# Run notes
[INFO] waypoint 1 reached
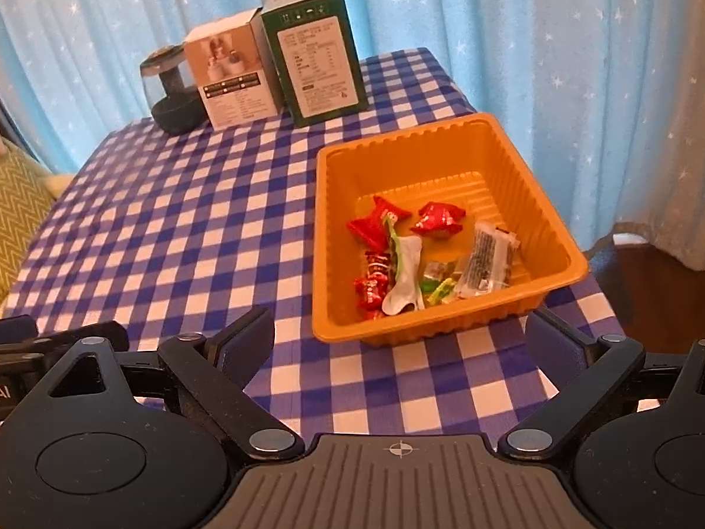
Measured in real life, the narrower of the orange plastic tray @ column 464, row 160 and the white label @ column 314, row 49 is the white label.
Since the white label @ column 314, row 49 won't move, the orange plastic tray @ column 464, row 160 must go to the left in the image to meet it.
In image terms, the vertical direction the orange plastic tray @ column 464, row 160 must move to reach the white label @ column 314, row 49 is up.
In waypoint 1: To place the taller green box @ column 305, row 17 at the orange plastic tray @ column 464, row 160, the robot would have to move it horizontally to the right in the image.
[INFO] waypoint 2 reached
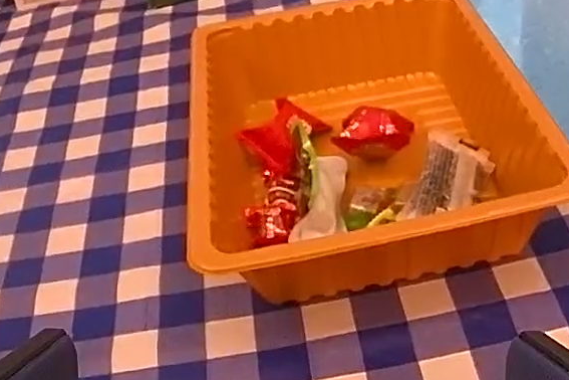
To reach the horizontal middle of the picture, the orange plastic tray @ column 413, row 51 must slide left.
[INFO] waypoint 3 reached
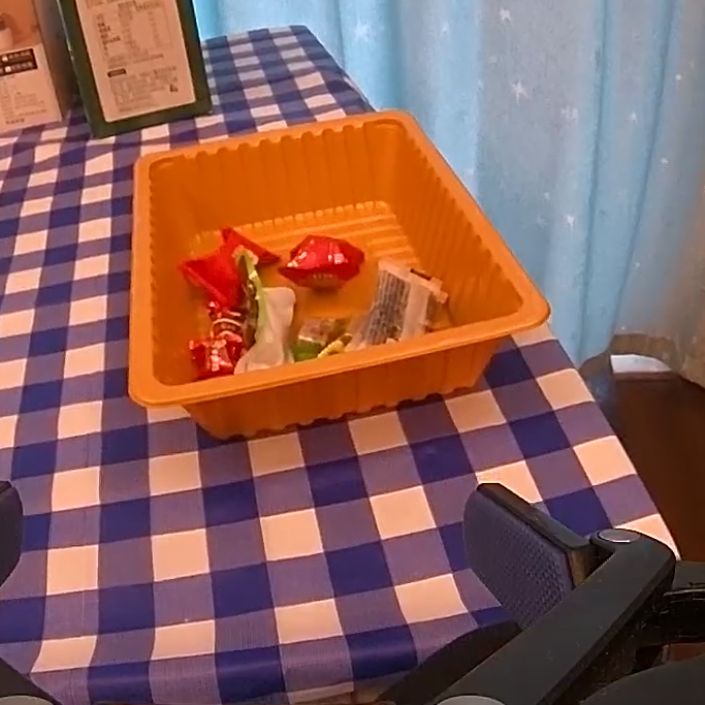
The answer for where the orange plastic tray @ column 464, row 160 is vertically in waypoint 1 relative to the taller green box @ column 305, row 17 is down.
